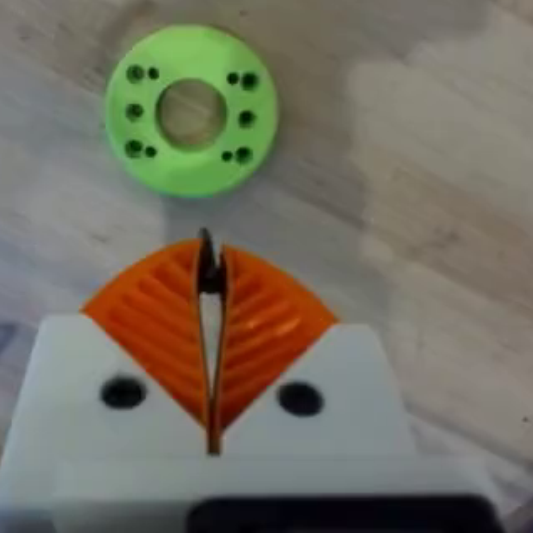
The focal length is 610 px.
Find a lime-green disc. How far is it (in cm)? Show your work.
Position in the image: (188, 52)
Edges: (106, 110), (277, 110)
Span in pixels = 277 - 106 = 171 px
Actual span: about 8.9 cm
Depth = focal length * actual span / span in pixels = 610 * 8.9 / 171 = 31.7 cm
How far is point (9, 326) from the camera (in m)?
0.376
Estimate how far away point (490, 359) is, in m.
0.381
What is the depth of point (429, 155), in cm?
34.2
